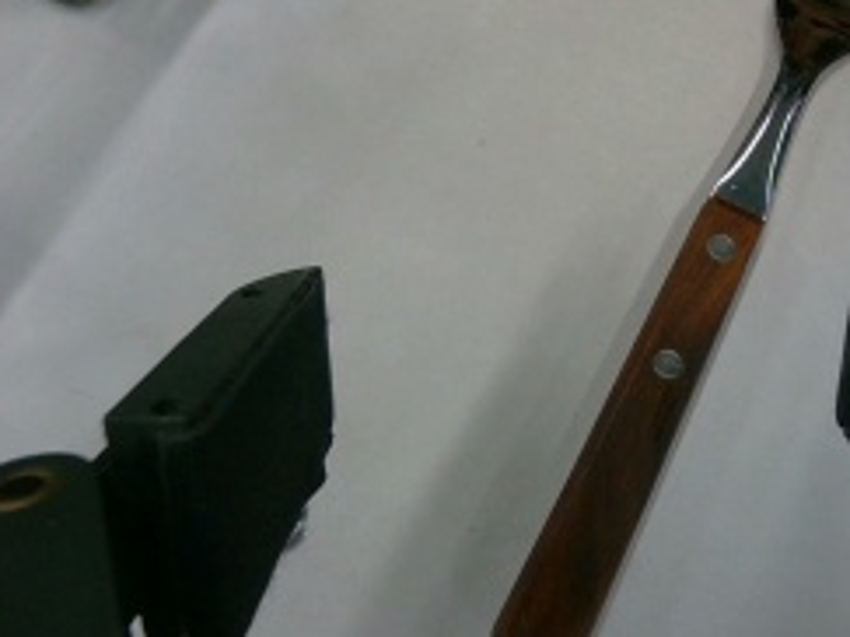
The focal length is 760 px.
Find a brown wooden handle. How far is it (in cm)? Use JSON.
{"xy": [561, 589], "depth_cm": 14.0}
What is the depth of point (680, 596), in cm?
14.7
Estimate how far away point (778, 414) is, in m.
0.156
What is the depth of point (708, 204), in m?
0.161
